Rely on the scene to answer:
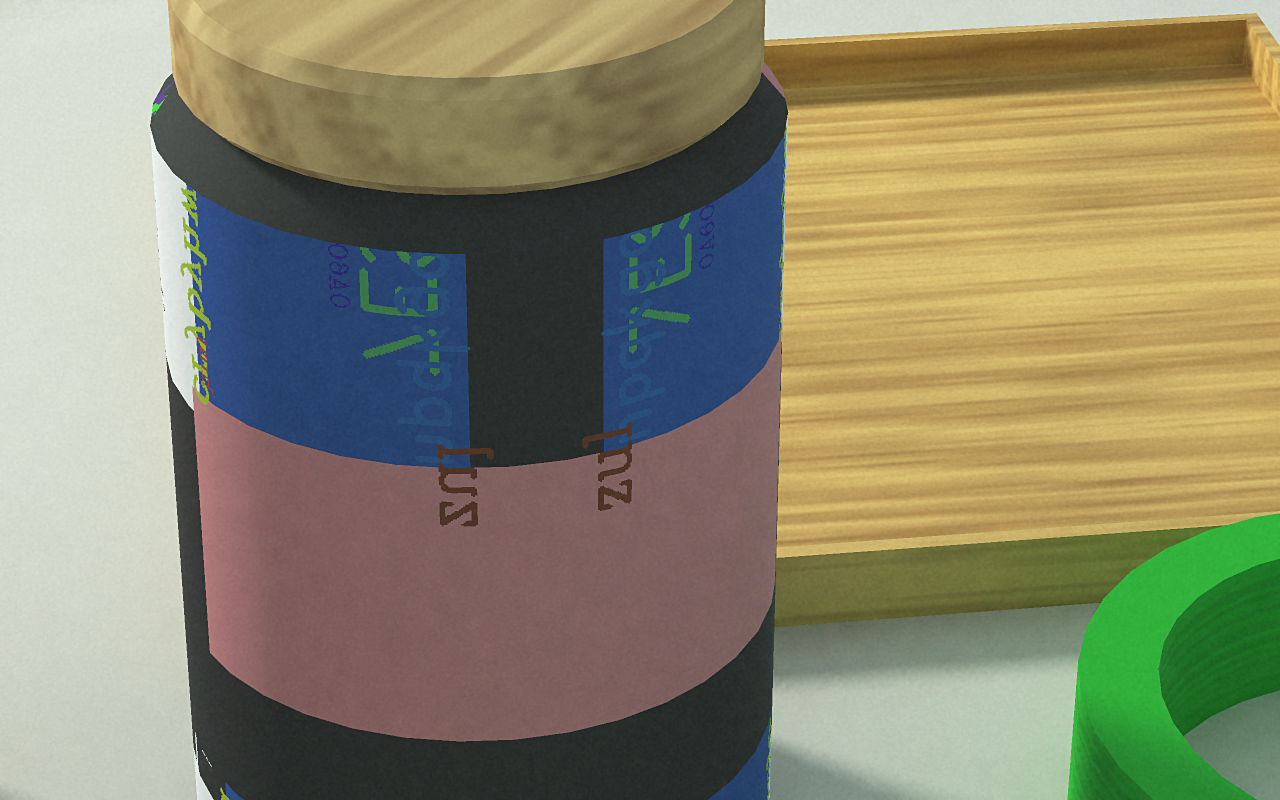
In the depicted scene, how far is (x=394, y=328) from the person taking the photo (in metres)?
0.423

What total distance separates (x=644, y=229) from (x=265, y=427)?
0.177 ft

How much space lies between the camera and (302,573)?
0.446m

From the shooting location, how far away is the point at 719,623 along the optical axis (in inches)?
18.19

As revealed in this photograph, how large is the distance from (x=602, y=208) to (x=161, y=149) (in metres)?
0.058

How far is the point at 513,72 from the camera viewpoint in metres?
0.413

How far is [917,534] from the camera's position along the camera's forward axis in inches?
22.43

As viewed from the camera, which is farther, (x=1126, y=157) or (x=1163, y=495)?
(x=1126, y=157)

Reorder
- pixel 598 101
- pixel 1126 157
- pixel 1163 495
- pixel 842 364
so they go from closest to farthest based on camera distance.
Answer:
pixel 598 101 → pixel 1163 495 → pixel 842 364 → pixel 1126 157

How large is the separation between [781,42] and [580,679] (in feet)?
0.929

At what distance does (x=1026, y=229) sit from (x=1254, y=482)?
0.094m

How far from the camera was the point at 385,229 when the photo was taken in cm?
41.9

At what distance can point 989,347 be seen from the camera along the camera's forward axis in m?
0.623

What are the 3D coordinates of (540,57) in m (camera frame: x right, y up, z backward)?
(-0.012, 0.040, -0.417)

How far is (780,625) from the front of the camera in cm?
55.2

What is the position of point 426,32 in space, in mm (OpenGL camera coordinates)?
(-25, 43, -423)

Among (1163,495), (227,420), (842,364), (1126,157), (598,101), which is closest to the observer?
(598,101)

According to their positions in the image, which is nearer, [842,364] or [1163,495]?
[1163,495]

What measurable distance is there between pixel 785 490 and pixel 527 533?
5.85 inches

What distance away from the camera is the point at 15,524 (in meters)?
0.577

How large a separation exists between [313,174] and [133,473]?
179mm

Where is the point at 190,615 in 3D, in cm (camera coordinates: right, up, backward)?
(-5.9, -2.8, -47.4)

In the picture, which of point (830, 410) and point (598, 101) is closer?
point (598, 101)
